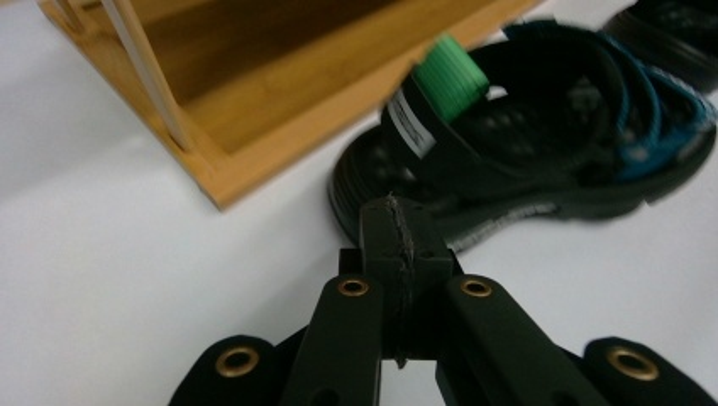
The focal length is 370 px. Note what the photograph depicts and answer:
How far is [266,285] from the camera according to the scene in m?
0.164

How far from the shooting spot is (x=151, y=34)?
0.823ft

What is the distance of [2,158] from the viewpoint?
0.191 meters

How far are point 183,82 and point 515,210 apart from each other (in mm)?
204

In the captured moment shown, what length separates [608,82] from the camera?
146 millimetres

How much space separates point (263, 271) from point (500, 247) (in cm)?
11.4

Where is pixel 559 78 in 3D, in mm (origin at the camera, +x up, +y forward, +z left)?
(54, 158, -87)

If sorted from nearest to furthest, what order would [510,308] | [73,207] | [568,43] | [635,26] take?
[510,308] < [568,43] < [73,207] < [635,26]

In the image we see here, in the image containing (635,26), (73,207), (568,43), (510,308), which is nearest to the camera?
(510,308)

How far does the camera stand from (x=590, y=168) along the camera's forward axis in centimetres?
15.5

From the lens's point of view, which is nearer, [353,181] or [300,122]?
[353,181]

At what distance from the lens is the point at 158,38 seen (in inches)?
9.80

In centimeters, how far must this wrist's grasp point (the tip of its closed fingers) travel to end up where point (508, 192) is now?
5.9

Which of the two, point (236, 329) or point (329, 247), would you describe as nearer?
point (236, 329)

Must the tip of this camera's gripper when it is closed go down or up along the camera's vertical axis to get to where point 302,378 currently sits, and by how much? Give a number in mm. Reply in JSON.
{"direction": "down", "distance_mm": 17}

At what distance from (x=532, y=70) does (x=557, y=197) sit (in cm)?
5.6

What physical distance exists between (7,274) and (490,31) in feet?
1.042

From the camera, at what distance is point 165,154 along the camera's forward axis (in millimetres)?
198

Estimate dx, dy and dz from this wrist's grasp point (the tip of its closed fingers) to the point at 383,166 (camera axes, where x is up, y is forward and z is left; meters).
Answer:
(0.023, 0.041, -0.001)

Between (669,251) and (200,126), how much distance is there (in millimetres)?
257

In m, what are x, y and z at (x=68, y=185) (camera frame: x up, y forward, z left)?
(0.009, 0.184, 0.147)

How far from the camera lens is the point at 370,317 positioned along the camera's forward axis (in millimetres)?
63

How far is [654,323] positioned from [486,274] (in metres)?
0.076

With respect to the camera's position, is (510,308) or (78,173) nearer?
(510,308)

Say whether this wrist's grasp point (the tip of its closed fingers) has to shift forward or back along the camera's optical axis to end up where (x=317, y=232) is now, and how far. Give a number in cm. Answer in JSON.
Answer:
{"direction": "forward", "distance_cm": 6.6}

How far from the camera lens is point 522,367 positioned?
0.169 feet

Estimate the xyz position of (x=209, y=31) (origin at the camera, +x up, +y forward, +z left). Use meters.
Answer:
(0.121, 0.256, 0.105)
